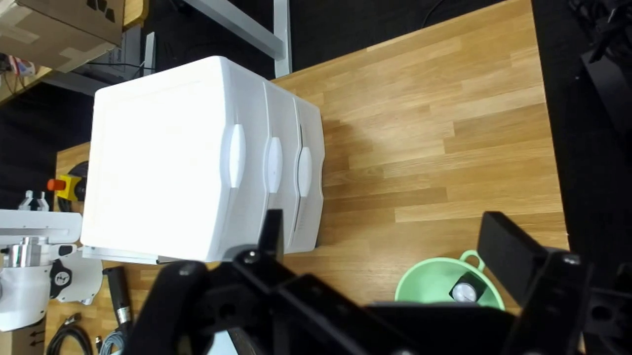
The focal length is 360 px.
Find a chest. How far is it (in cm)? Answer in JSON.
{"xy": [158, 157], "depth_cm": 54.7}
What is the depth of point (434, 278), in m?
0.56
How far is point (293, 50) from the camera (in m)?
1.73
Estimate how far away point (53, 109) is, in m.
2.01
